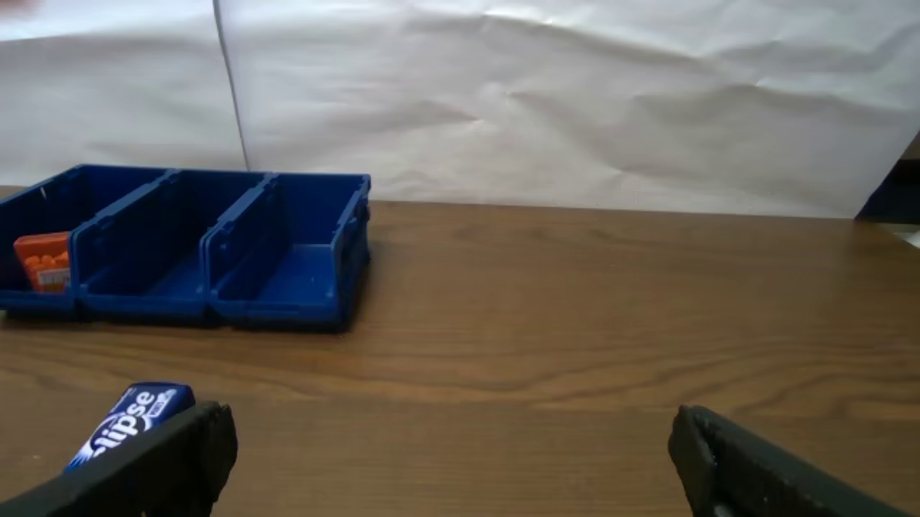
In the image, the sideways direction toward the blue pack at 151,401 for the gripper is left.
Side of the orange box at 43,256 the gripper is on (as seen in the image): right
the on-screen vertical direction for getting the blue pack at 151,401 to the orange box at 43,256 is up
